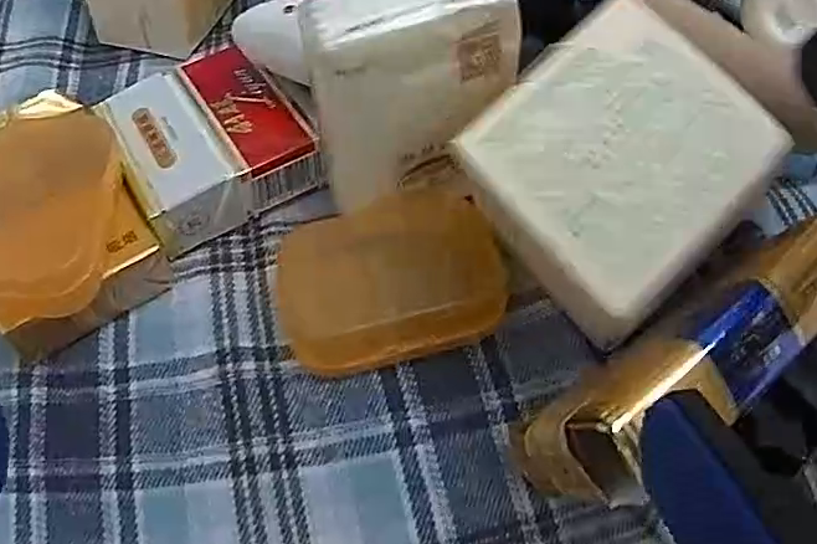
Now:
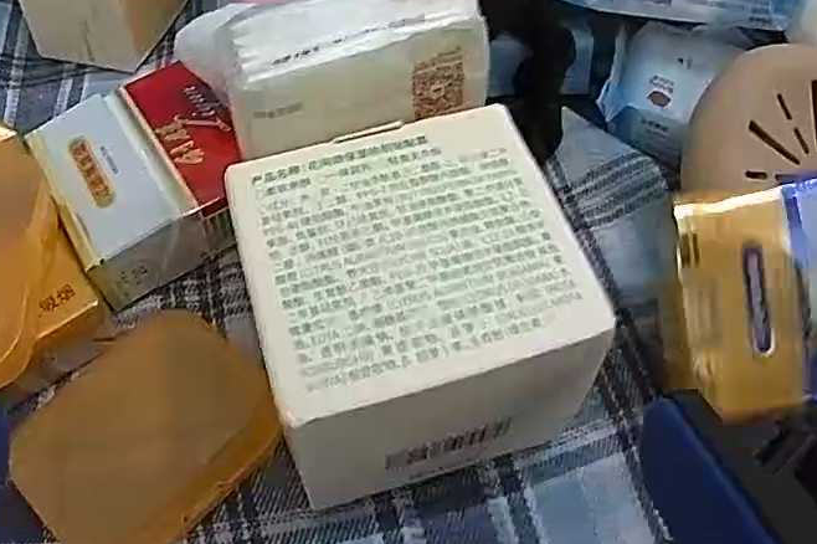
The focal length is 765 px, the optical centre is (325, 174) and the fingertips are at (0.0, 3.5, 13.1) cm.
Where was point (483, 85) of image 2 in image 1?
[516, 56]
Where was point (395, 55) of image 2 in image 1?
[445, 26]
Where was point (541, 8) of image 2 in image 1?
[564, 11]
